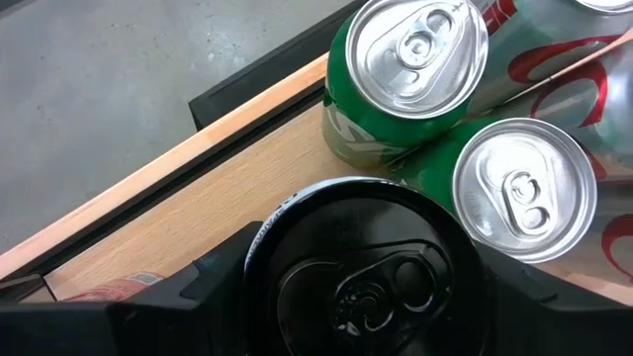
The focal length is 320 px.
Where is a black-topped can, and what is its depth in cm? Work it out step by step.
Position in the image: (366, 281)
Edge pixels: (245, 266), (482, 266)
Size in pixels = 482 - 245 = 237 px
Real size ≈ 5.6 cm
Distance from the camera = focal length * real size / size in pixels = 320 * 5.6 / 237 = 7.6 cm
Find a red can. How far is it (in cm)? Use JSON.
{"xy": [581, 102], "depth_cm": 14.5}
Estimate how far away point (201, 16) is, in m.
1.145
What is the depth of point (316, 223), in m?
0.075
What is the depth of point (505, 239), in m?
0.116
